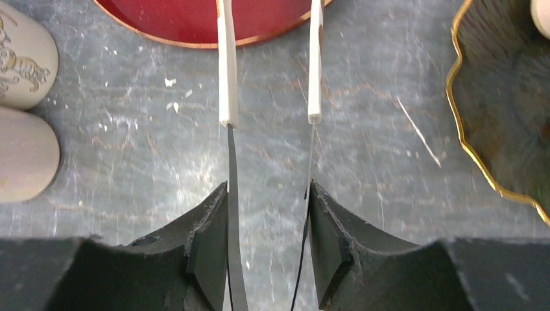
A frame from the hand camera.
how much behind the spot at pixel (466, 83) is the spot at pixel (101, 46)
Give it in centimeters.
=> 6.4
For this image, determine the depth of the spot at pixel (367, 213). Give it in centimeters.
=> 24.1
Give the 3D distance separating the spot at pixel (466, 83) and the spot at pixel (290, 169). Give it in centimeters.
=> 15.2
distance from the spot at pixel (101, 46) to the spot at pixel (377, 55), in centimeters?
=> 26.5
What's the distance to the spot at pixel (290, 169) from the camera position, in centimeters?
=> 24.9
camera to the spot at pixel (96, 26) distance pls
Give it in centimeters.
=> 27.7
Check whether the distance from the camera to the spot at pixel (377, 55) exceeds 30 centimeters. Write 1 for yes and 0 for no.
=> 0
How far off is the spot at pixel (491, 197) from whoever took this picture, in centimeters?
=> 23.4
